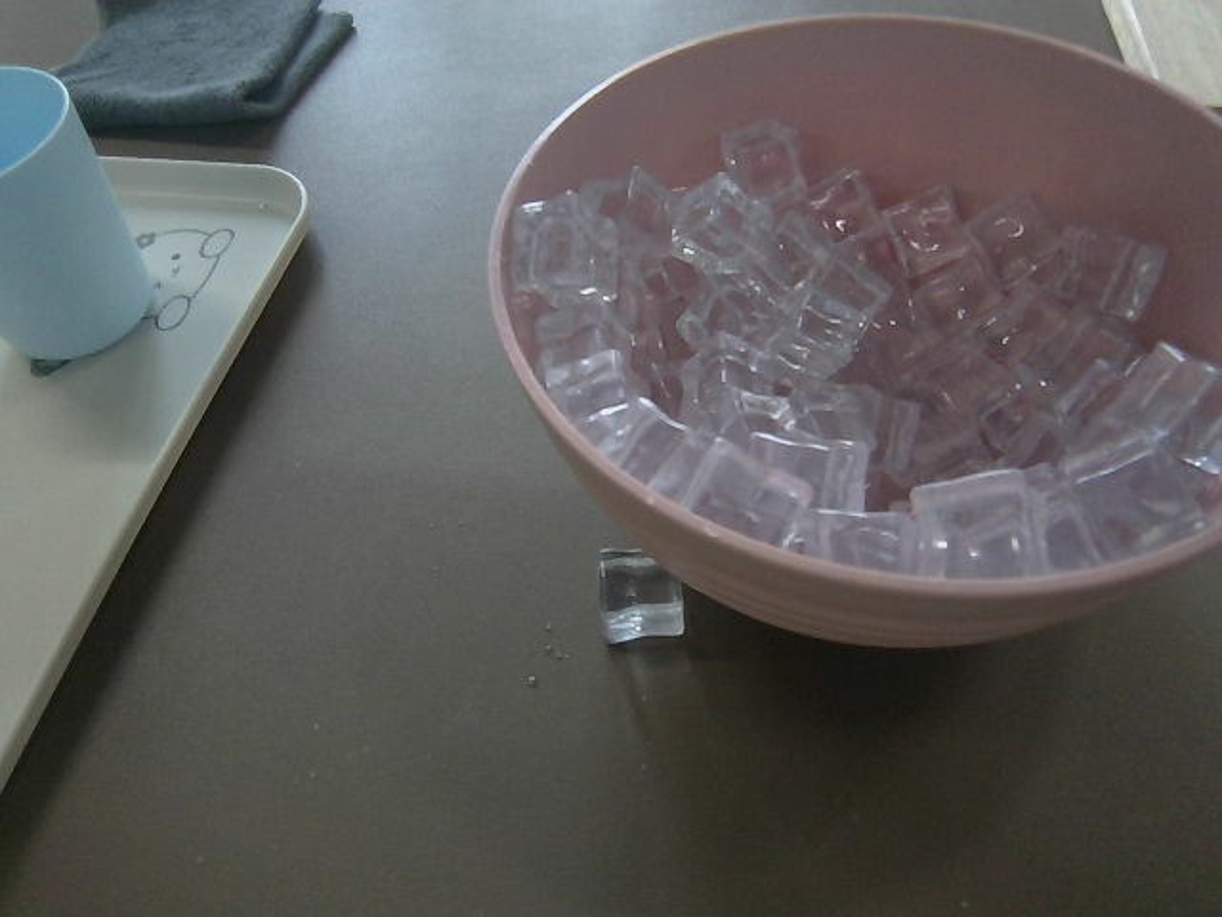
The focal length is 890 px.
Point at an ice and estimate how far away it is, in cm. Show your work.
Pixel: (638, 593)
Edge pixels: (601, 596), (681, 590)
Size in the image = √((681 - 601)² + (596 - 590)²) = 80 px
Actual size ≈ 2.5 cm
Depth = focal length · actual size / size in the image = 890 · 2.5 / 80 = 27.8 cm
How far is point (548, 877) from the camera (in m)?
0.228
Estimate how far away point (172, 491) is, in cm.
30.6
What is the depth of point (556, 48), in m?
0.453
